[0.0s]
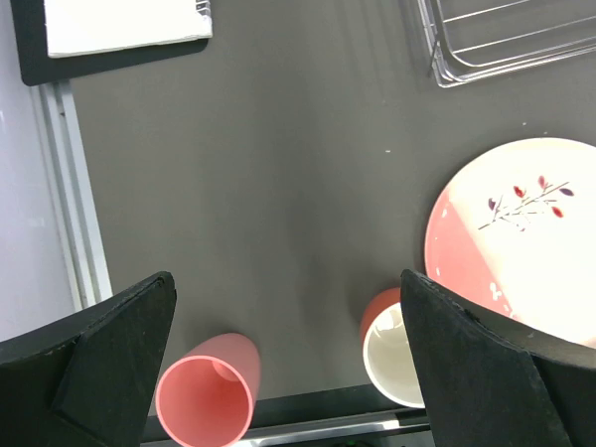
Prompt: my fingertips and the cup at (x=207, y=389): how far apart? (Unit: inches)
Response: 10.4 in.

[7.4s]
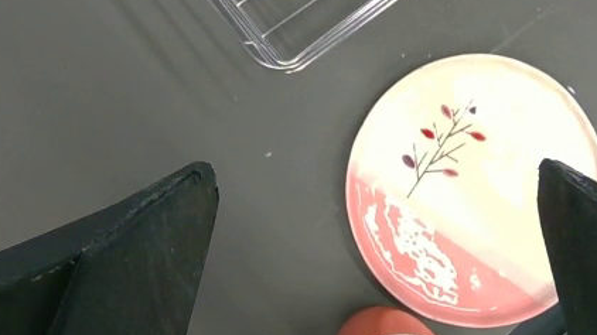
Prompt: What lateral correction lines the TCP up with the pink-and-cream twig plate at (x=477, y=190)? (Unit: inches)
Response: Right: 3.2 in.

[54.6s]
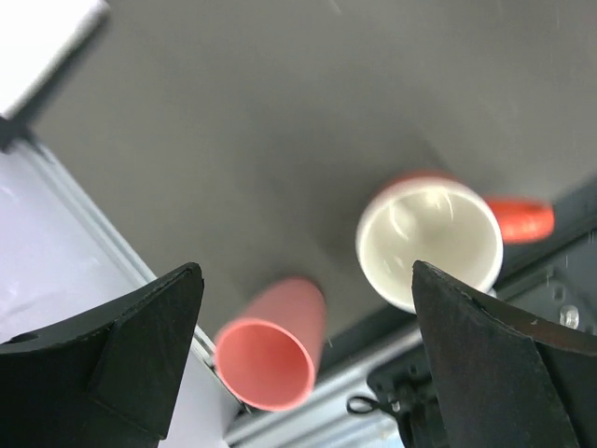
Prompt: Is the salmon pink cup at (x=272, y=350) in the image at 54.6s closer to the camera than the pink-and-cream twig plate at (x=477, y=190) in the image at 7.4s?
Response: Yes.

